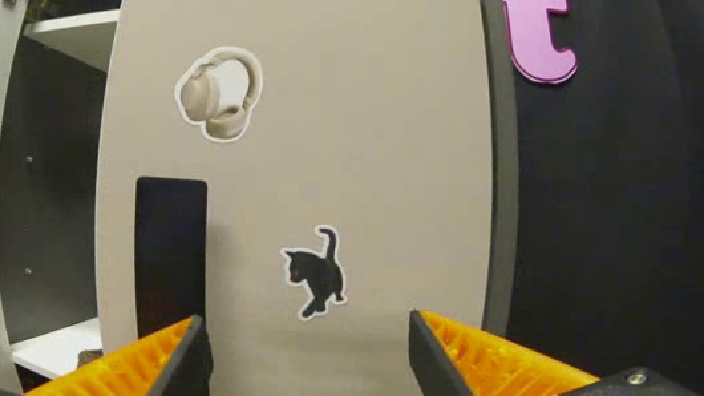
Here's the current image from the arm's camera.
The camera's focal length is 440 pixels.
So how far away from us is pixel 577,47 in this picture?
Around 71.6 cm
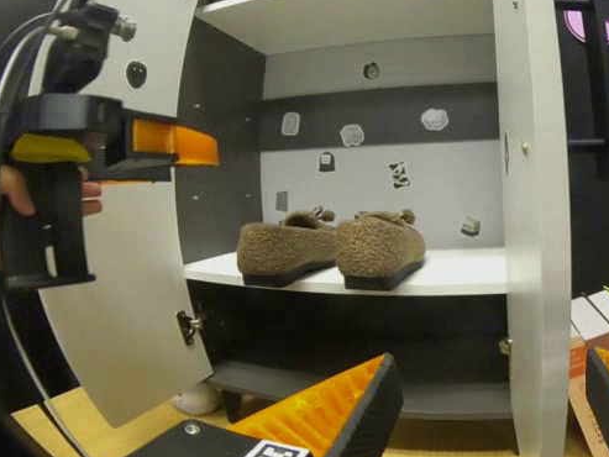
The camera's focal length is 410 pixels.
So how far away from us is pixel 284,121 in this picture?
Around 81.5 cm
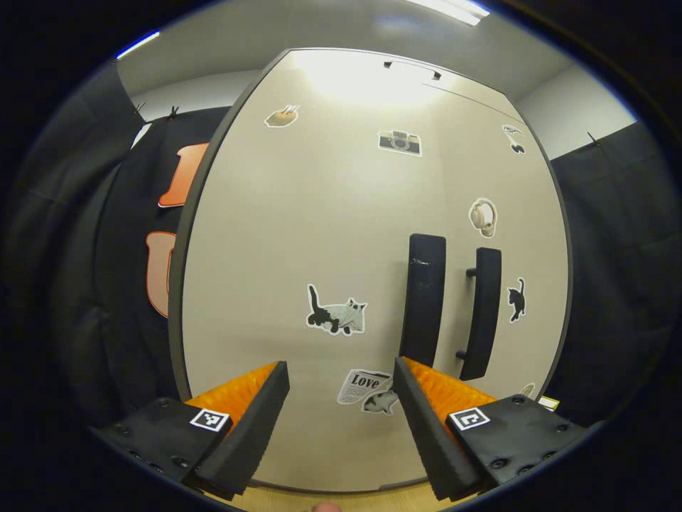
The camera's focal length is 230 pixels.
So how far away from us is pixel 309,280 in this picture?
Around 19.1 cm
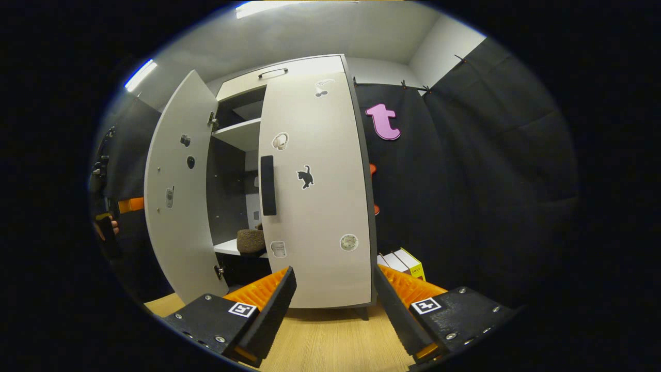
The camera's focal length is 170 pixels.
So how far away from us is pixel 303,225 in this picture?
Around 36.7 cm
